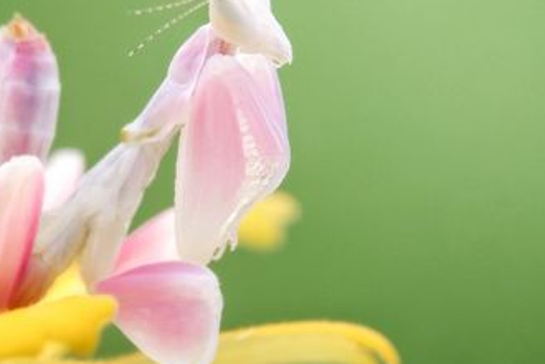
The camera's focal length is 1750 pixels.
**How far away from the viewer does the orchid mantis at (103, 202) sit in cm? Answer in JSON.**
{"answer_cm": 8.1}

**Could you work out the distance between the orchid mantis at (103, 202) and the yellow petal at (299, 351) in cm? Answer in JSON.**
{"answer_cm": 1.9}

